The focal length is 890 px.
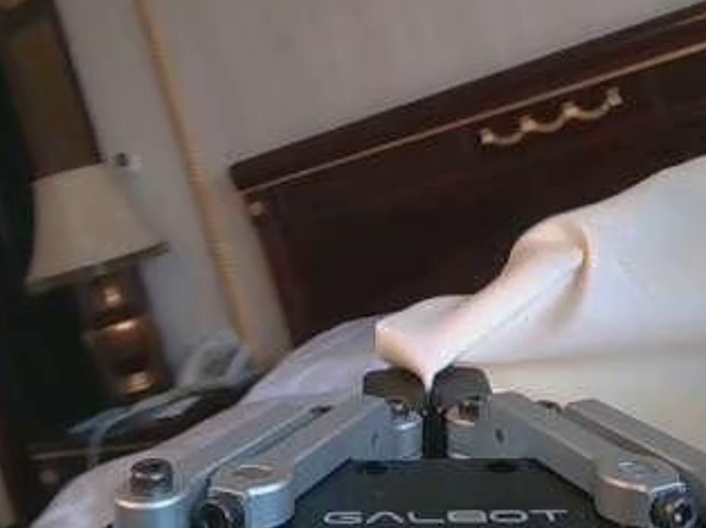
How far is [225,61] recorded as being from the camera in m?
2.574

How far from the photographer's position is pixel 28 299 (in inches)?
146.59

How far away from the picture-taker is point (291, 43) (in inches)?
95.92

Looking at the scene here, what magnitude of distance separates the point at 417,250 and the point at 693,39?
34.31 inches

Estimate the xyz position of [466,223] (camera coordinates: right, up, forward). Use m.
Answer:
(0.288, 0.105, 2.243)

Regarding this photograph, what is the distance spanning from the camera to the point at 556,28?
6.679 feet

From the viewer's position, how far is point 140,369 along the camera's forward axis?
9.053 ft

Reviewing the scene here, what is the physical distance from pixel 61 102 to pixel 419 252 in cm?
142.3

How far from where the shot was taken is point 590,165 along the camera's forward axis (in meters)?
2.035

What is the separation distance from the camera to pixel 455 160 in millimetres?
2210

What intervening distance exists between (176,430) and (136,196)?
0.950 meters

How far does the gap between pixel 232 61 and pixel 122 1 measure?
1.563 ft

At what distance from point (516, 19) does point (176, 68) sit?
111.0cm

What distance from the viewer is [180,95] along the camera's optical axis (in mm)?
2698

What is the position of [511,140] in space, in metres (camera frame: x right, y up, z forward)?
(0.383, 0.300, 2.116)

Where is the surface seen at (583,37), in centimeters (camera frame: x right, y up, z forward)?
(53.7, 52.9, 201.1)

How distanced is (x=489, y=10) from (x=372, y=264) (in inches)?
29.41

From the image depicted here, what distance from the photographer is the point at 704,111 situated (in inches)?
73.71
